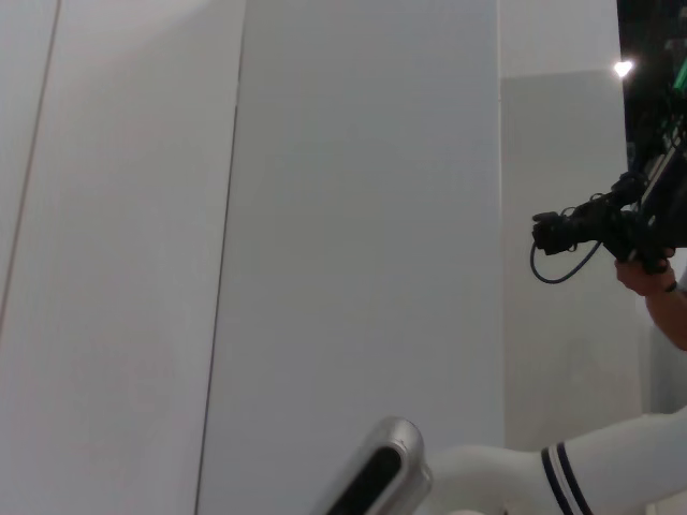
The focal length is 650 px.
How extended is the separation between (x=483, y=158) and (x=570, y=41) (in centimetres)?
143.5

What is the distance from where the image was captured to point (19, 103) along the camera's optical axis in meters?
0.557

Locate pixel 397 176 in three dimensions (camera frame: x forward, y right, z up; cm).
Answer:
(92.8, 8.7, 12.0)

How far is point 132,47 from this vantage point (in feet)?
2.401

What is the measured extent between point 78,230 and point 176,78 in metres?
0.285

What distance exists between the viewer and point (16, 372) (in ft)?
1.797

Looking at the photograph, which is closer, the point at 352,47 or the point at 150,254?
the point at 150,254

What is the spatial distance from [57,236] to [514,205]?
1.602 metres

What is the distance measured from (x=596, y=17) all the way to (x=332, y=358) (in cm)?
176.7

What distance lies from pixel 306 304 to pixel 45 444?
0.398m

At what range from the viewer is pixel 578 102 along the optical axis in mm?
2048

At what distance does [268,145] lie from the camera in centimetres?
97.9

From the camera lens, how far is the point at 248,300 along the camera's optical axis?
91.9 centimetres

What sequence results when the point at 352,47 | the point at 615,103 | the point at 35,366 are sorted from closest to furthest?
1. the point at 35,366
2. the point at 352,47
3. the point at 615,103

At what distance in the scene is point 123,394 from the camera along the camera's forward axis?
699 mm

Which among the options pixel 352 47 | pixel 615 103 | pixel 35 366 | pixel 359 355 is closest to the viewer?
pixel 35 366

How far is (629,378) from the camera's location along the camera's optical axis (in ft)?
5.659

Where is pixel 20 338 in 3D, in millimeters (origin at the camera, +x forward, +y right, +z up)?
(553, -264, -65)

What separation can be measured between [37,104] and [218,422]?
0.476 meters

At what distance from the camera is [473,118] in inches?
36.79

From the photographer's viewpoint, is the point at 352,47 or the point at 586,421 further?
the point at 586,421

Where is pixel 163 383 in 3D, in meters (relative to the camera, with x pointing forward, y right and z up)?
(0.780, -0.205, -0.147)

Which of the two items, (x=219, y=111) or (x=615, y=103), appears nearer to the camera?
(x=219, y=111)
